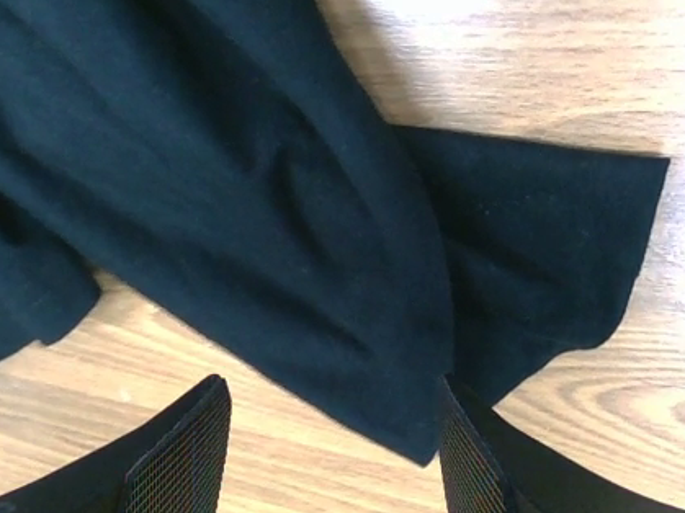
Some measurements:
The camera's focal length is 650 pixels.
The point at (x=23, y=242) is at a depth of 8.8 inches.
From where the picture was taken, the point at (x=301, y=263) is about 7.5 inches away.
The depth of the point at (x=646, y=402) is 7.0 inches.
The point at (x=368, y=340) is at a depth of 7.6 inches.
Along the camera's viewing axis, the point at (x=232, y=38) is 6.6 inches out.
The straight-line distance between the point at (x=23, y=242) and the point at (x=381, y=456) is 5.7 inches.
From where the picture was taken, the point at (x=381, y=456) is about 8.7 inches away.
